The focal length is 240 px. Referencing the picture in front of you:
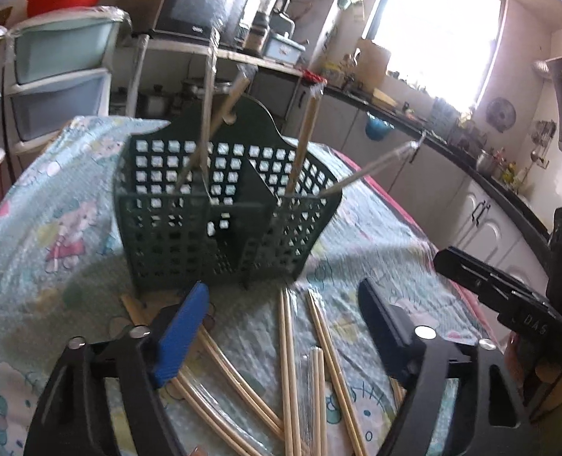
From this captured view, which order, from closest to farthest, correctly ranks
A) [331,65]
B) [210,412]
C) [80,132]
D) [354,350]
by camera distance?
[210,412] → [354,350] → [80,132] → [331,65]

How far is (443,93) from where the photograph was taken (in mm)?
1429

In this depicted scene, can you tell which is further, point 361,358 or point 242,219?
point 361,358

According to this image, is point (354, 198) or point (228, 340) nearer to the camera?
point (228, 340)

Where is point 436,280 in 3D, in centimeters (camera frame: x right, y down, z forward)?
(27.0, 9.2, 34.9)

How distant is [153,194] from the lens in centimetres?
13.1

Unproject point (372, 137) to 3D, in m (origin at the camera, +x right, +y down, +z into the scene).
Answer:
(0.559, -0.547, 1.316)

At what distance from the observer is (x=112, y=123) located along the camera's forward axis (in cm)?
41.8

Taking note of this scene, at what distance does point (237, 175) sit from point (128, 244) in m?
0.126

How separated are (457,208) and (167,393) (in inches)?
61.87

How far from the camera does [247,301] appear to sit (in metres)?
0.221

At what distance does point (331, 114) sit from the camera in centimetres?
141.1

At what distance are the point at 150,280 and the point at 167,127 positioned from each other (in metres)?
0.129

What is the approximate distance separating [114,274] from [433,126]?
210.1 centimetres

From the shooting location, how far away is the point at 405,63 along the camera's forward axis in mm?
1484

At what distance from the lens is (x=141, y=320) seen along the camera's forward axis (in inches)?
6.48

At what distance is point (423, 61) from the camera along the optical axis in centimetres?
140.1

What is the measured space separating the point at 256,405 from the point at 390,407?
5.04 inches

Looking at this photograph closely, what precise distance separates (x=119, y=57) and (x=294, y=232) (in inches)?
31.34

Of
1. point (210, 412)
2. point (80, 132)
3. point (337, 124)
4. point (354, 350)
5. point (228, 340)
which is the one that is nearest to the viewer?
point (210, 412)

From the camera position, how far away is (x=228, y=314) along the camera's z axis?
20.3 centimetres

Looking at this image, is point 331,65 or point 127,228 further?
point 331,65

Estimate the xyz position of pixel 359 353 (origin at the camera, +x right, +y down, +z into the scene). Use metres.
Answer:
(0.078, 0.125, 0.207)
